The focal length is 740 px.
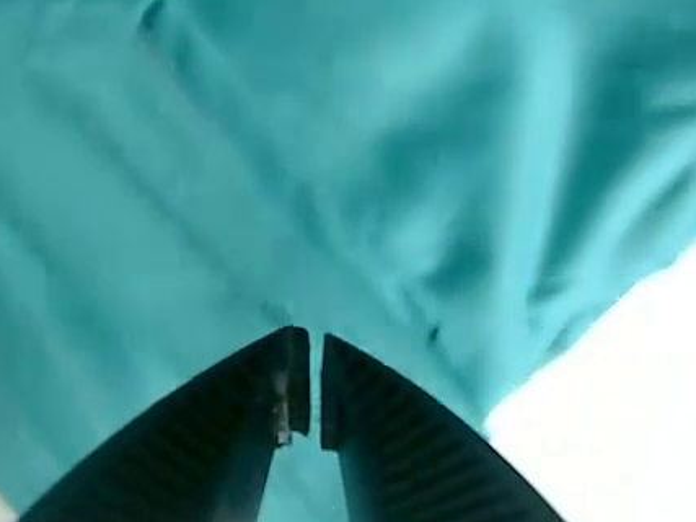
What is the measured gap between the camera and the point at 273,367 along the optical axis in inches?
4.80

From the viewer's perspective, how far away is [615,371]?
16.9cm

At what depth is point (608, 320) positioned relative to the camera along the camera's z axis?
166 millimetres

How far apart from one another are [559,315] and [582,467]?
1.56 inches

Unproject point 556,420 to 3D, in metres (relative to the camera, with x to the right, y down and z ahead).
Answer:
(0.048, 0.036, 0.172)

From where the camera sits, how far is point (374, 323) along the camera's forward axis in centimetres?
15.8

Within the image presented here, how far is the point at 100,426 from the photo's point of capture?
16.5 centimetres

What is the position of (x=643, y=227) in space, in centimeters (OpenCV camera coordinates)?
(6.1, -0.7, 15.7)

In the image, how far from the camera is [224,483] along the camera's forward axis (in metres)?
0.095

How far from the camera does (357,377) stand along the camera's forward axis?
0.120m

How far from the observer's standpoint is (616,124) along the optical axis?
0.152 metres

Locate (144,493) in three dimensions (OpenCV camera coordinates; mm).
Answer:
(-25, 29, 92)

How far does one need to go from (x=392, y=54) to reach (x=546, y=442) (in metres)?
0.095

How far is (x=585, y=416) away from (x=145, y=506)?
114 mm

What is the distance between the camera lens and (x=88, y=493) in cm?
9.1
